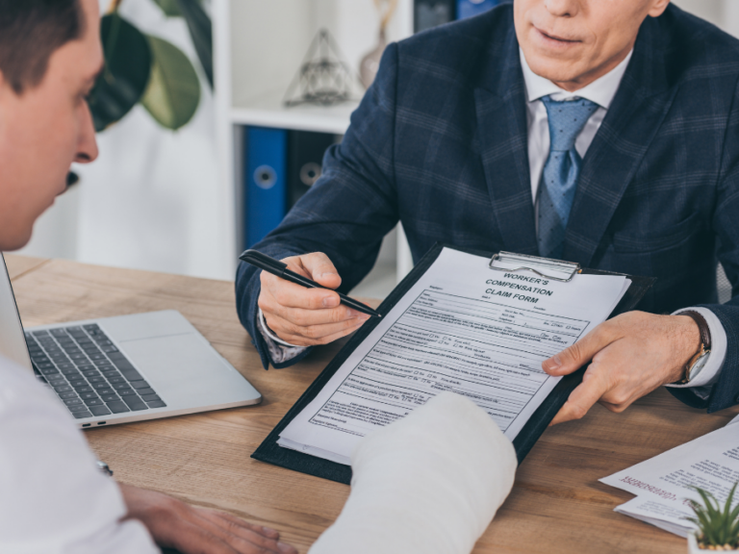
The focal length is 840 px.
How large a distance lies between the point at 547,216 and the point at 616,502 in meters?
0.65

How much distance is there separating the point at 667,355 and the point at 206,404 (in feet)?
1.73

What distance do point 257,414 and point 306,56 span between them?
70.1 inches

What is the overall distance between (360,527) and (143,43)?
225 centimetres

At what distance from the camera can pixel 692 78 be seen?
133 centimetres

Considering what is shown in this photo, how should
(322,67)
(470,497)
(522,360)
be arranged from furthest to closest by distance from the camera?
(322,67) → (522,360) → (470,497)

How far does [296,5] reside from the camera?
8.13 feet

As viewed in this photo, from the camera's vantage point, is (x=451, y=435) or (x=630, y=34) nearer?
(x=451, y=435)

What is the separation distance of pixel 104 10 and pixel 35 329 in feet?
6.07

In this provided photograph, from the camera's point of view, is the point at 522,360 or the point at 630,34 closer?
the point at 522,360

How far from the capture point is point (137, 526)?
534 millimetres

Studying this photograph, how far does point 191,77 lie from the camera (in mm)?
2654

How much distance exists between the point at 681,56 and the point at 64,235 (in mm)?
2394

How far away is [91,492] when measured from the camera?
1.62 ft

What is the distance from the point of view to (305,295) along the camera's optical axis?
1028 millimetres

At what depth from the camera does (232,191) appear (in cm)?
229

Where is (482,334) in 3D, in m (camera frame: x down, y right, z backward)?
(0.06, 0.13, -0.94)

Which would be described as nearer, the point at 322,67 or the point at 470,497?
the point at 470,497

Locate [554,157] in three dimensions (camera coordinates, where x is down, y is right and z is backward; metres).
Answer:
(-0.19, 0.29, -1.35)

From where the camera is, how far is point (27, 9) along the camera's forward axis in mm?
559

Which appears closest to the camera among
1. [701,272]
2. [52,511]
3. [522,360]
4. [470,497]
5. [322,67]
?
[52,511]

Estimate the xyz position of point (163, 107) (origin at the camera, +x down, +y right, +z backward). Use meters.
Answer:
(-0.53, -0.65, -2.65)

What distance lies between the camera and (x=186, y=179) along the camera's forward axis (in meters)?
2.96
